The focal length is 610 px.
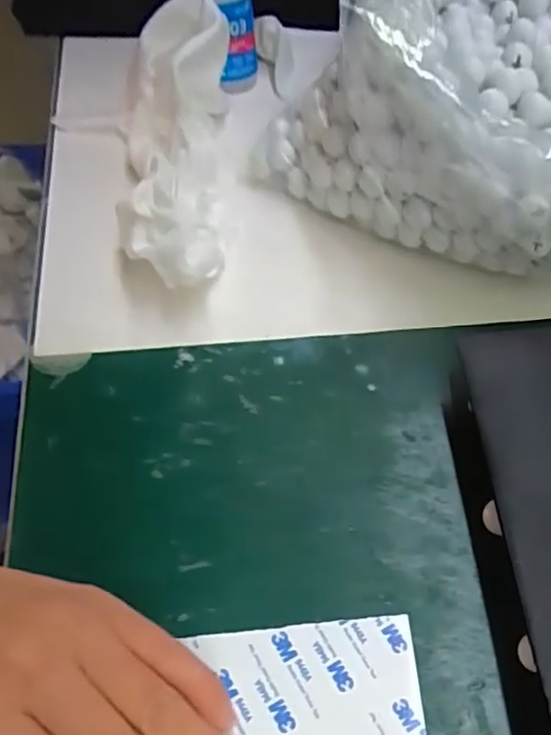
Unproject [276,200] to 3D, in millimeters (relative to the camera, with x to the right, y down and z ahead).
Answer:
(6, -94, 415)

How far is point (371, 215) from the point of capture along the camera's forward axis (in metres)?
0.374

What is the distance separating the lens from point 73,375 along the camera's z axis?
0.336 metres

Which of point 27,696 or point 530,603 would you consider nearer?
point 27,696

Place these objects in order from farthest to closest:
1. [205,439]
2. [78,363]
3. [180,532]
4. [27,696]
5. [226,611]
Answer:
[78,363], [205,439], [180,532], [226,611], [27,696]

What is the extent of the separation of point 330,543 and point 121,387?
13.4 cm

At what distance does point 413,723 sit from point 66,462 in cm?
19.6

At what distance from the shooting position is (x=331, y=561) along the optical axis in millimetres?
256

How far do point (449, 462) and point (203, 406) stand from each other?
12.5cm

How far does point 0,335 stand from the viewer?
30.30 inches

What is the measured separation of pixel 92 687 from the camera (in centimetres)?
18.5

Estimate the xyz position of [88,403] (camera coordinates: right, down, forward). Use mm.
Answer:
(-88, 23, 324)

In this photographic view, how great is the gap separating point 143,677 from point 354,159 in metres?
0.285

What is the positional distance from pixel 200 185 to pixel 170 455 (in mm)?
176

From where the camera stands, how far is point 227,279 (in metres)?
0.426

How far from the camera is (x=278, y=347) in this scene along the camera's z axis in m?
0.339

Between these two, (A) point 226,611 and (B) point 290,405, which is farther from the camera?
(B) point 290,405

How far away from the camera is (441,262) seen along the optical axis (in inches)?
14.47

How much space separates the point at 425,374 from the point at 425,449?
1.64 inches

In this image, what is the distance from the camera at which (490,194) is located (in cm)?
30.3

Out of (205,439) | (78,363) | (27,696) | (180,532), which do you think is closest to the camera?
(27,696)

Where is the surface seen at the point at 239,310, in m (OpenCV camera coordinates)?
(-0.020, -0.031, 0.443)

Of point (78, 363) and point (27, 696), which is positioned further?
point (78, 363)
